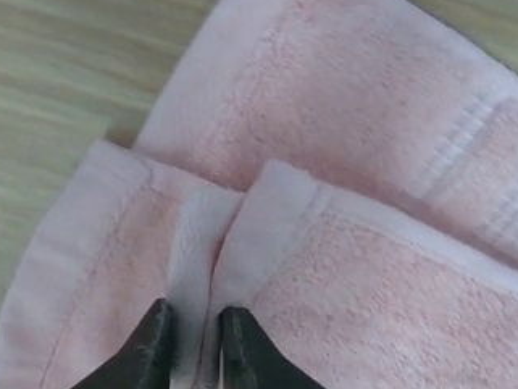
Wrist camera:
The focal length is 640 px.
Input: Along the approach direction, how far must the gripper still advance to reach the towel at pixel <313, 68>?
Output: around 4.9 cm
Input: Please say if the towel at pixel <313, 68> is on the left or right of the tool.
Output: right
